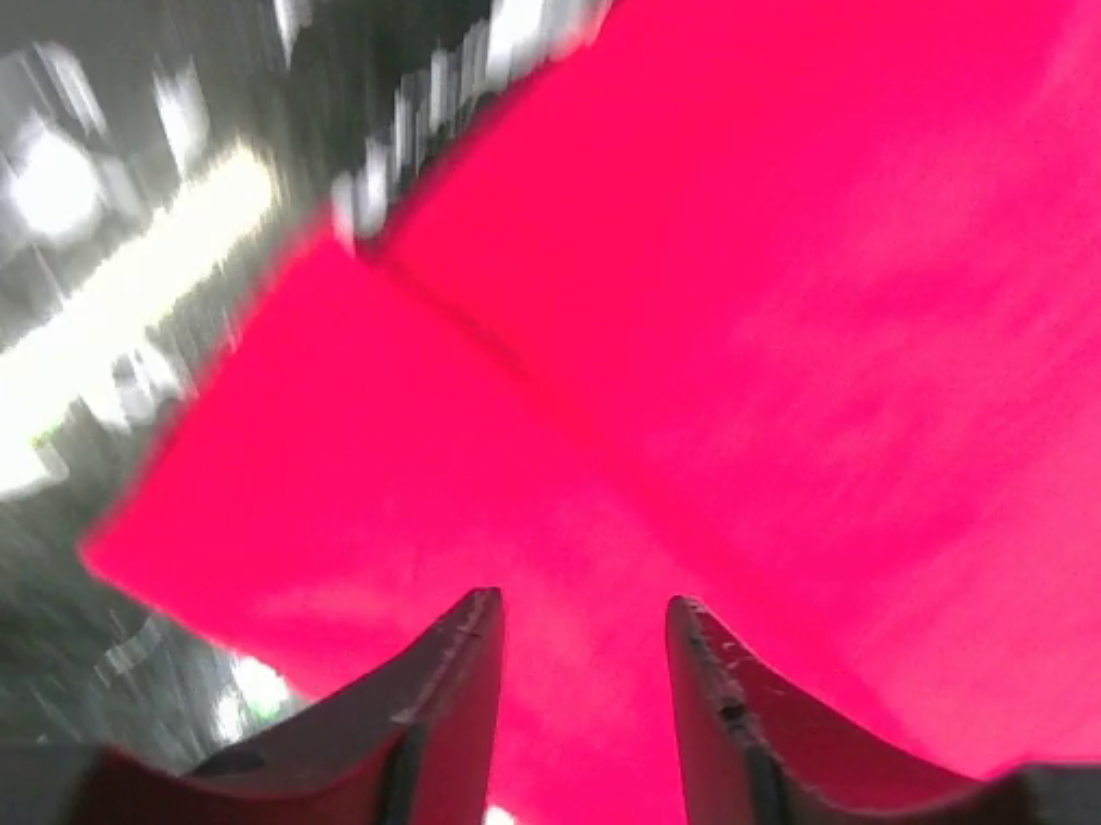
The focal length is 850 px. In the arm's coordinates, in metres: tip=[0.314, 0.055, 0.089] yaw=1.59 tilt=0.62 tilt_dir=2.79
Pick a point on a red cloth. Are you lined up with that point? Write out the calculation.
Red cloth: at (844, 310)
Going straight down, the gripper lands at: (512, 496)
Error right in the picture ≈ 0.091 m
Error up in the picture ≈ 0.048 m
Picture right, in the arm's axes = (cos(yaw), sin(yaw)) = (cos(1.59), sin(1.59)) = (-0.019, 1.000)
Picture up, in the arm's axes = (-sin(yaw), cos(yaw)) = (-1.000, -0.019)
Move = error right · picture right + error up · picture up = 0.091 · (-0.019, 1.000) + 0.048 · (-1.000, -0.019) = (-0.050, 0.090) m
Goal = tip + move = (0.314, 0.055) + (-0.050, 0.090) = (0.264, 0.145) m
Length of the move = √((-0.050)² + 0.090²) = 0.103 m
Lined up (within 0.02 m)? 0.103 ≥ 0.02, so no
